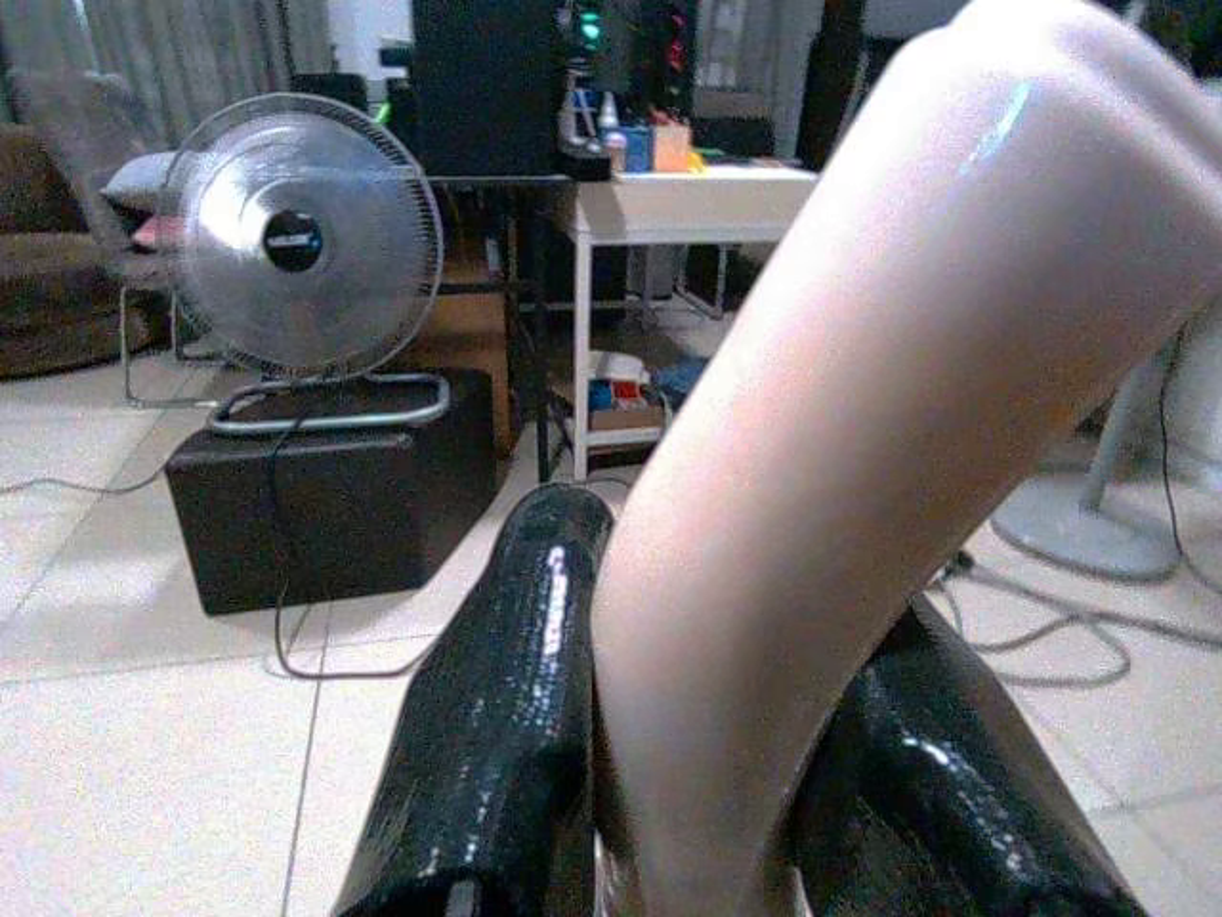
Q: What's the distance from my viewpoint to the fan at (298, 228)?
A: Maybe 111.8 centimetres.
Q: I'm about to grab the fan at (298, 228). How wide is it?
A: Around 39.8 centimetres, I'd say.
